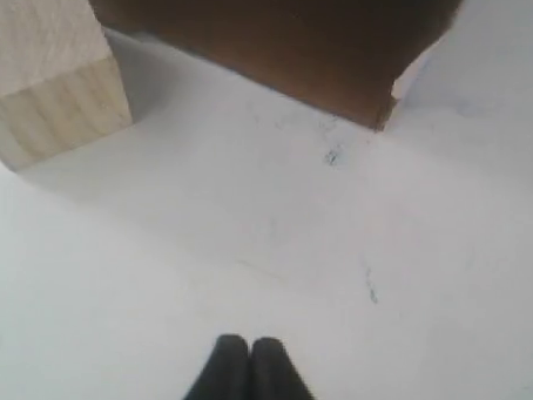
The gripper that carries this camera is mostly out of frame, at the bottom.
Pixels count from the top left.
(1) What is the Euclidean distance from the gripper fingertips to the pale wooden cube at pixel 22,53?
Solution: around 0.161 m
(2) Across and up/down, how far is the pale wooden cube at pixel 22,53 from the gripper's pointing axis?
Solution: 0.083 m to the left, then 0.057 m up
